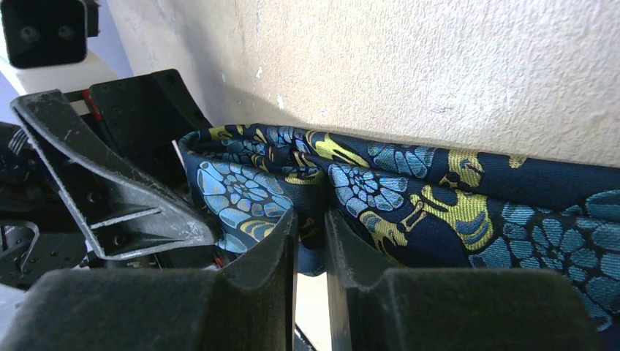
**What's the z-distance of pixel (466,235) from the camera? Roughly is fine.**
9 centimetres

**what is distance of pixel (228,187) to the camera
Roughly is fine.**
16 centimetres

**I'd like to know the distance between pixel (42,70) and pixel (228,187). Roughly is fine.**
15 centimetres

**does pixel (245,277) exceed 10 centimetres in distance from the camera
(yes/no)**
No

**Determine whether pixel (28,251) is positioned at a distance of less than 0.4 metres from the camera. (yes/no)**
Yes

